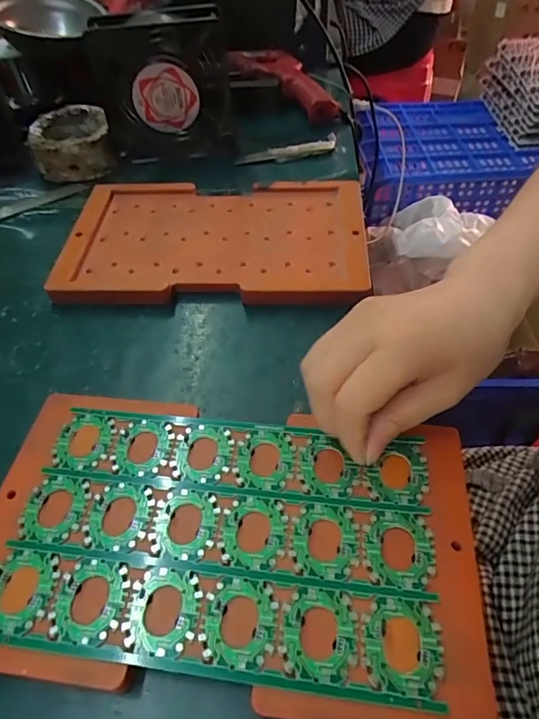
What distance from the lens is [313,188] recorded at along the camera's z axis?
1.375 feet

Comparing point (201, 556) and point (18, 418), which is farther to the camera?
point (18, 418)

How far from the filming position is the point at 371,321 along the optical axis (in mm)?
238

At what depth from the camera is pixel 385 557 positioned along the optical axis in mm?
221

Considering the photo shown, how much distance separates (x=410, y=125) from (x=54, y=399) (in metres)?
1.198

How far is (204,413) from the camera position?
29.6cm

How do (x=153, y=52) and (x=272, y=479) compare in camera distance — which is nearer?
(x=272, y=479)

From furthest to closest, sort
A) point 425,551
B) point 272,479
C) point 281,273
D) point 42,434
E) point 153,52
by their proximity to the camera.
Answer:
point 153,52 > point 281,273 > point 42,434 > point 272,479 > point 425,551

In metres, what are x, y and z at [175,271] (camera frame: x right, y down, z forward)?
(-0.072, -0.068, 0.366)

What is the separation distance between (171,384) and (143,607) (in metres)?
0.135

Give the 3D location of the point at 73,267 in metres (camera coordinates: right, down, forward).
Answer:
(-0.150, -0.071, 0.366)

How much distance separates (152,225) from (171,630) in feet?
1.003

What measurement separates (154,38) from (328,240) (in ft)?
0.787

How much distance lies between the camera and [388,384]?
0.730 ft

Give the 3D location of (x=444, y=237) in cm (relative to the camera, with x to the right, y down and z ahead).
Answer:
(29.3, -20.4, 79.9)

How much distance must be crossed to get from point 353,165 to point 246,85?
156mm

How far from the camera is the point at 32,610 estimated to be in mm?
214

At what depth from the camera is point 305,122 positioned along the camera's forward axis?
51.7 centimetres

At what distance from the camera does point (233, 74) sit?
1.789ft

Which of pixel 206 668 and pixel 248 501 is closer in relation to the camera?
pixel 206 668

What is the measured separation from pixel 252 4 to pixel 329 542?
23.96 inches

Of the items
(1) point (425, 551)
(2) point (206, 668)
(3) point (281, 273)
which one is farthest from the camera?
(3) point (281, 273)

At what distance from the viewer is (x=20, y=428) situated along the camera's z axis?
29.3 centimetres
